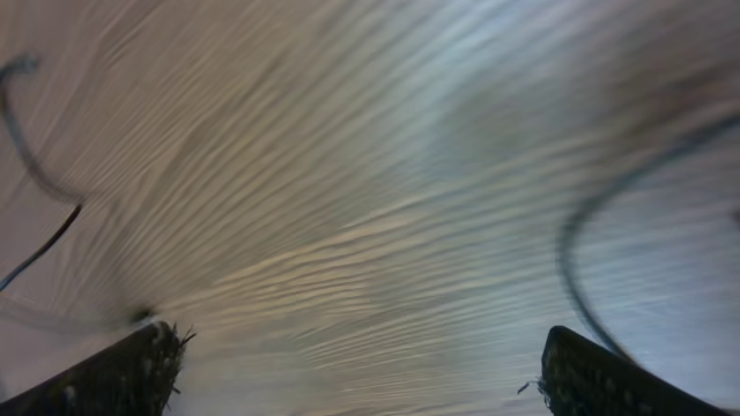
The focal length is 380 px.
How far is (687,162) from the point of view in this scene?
6.77 inches

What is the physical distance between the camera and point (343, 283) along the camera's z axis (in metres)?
0.292

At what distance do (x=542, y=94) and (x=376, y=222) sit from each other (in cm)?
12.7

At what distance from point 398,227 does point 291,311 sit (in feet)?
0.467

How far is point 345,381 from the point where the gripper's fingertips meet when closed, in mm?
275

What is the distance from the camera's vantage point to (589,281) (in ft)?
0.695

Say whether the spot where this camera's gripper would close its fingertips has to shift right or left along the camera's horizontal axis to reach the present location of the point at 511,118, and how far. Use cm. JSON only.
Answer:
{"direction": "right", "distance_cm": 7.7}

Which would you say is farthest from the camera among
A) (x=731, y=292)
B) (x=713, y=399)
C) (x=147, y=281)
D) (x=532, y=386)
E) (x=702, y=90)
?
(x=147, y=281)

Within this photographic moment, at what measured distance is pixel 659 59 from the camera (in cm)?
16.2

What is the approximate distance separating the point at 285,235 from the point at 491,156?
0.558 ft

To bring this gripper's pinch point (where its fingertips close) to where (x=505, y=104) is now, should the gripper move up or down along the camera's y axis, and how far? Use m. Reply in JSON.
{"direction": "up", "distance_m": 0.088}

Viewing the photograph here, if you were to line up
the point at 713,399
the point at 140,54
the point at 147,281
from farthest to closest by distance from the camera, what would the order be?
1. the point at 147,281
2. the point at 140,54
3. the point at 713,399

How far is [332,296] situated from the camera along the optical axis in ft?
0.996

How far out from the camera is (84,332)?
1.807ft

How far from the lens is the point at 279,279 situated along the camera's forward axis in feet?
1.060

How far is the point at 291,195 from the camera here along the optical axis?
281 millimetres

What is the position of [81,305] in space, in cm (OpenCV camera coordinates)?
(-39.8, 13.9, 51.9)

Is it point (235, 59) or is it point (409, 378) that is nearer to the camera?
point (235, 59)

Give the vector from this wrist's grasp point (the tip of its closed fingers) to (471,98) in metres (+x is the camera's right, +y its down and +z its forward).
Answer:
(0.056, -0.093, 0.107)

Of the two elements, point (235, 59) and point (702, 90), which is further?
point (235, 59)

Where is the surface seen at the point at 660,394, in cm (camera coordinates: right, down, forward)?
(4.8, 3.1, 6.1)

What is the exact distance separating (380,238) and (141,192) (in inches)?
9.82

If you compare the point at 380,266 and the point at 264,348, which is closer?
the point at 380,266

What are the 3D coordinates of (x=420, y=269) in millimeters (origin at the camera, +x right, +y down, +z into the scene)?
(37, 44, 258)

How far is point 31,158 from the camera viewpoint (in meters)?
0.423

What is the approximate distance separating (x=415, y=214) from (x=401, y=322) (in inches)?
3.63

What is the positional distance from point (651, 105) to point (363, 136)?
0.487ft
